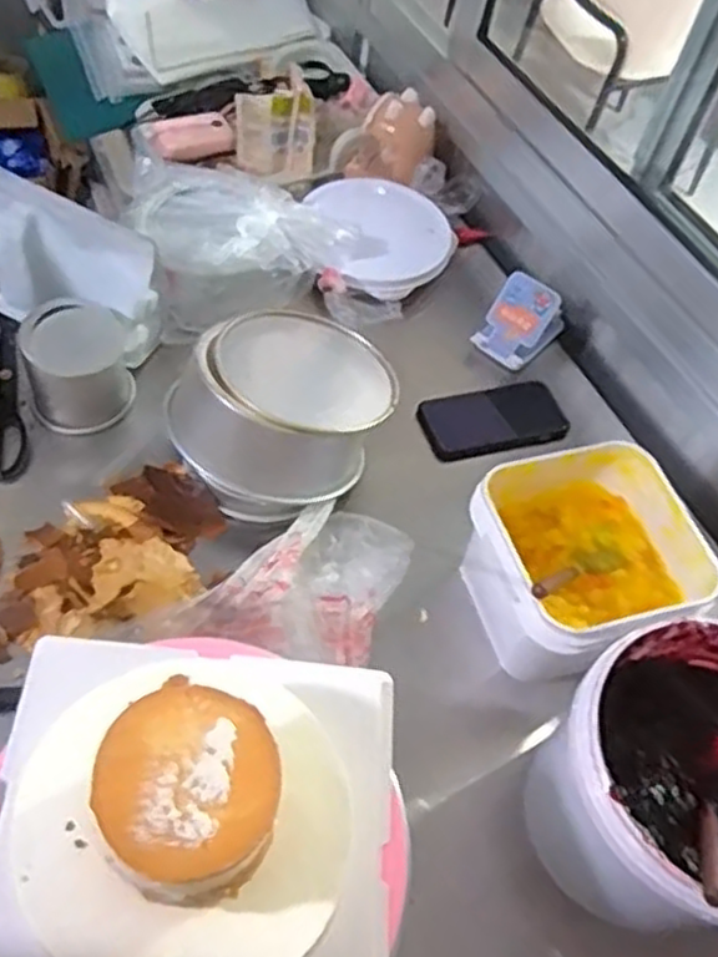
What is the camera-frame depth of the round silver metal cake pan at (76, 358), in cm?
90.8
